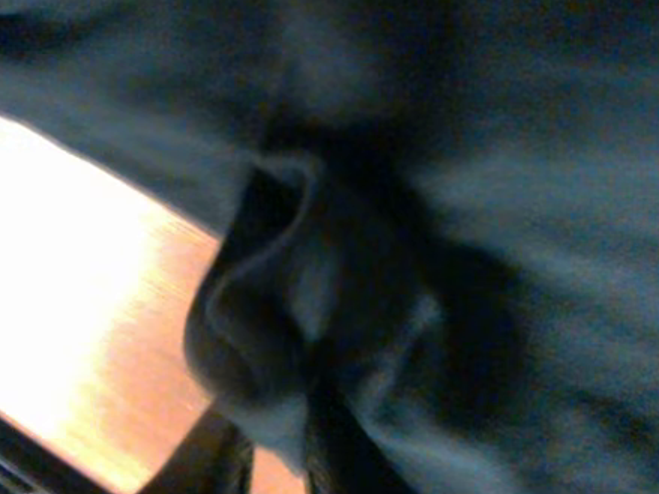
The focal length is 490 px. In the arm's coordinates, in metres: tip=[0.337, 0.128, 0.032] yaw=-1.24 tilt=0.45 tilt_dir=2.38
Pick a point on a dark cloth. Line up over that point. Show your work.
Dark cloth: pixel (454, 132)
Where the gripper would land: (342, 276)
Error right in the image ≈ 0.019 m
Error up in the image ≈ 0.046 m
Image right, in the arm's axes = (cos(yaw), sin(yaw)) = (cos(-1.24), sin(-1.24)) = (0.325, -0.946)
Image up, in the arm's axes = (-sin(yaw), cos(yaw)) = (0.946, 0.325)
Move = error right × image right + error up × image up = 0.019 × (0.325, -0.946) + 0.046 × (0.946, 0.325) = (0.050, -0.003) m
Goal = tip + move = (0.337, 0.128) + (0.050, -0.003) = (0.387, 0.125) m
Length of the move = √(0.050² + (-0.003)²) = 0.050 m
Lined up before the move (within 0.02 m)? 0.050 ≥ 0.02, so no
